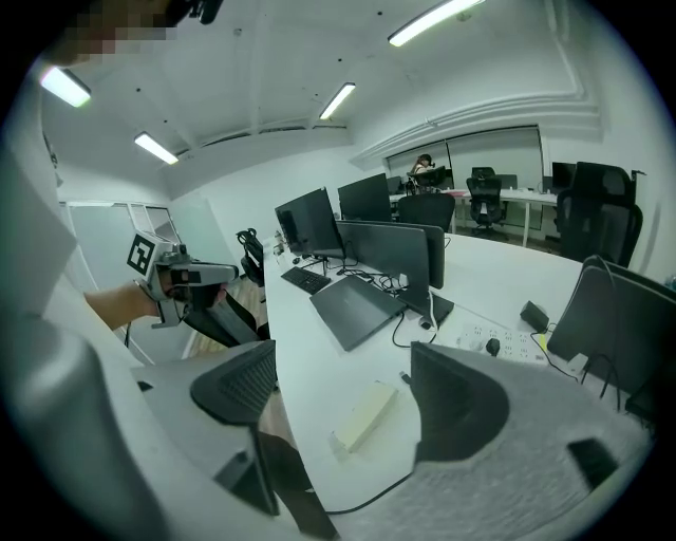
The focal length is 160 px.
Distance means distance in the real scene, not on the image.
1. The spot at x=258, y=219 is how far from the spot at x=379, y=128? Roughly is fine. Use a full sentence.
As the crow flies, the spot at x=379, y=128 to the spot at x=258, y=219 is 3.8 meters.
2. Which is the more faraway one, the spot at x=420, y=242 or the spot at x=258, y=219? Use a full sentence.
Given the spot at x=420, y=242 and the spot at x=258, y=219, the farther one from the lens is the spot at x=258, y=219.
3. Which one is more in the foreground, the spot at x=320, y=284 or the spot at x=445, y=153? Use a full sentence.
Comparing the spot at x=320, y=284 and the spot at x=445, y=153, the smaller distance from the camera belongs to the spot at x=320, y=284.
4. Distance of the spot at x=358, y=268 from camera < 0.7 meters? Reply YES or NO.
NO
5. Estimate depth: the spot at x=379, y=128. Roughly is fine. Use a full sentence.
The spot at x=379, y=128 is at a depth of 3.2 meters.
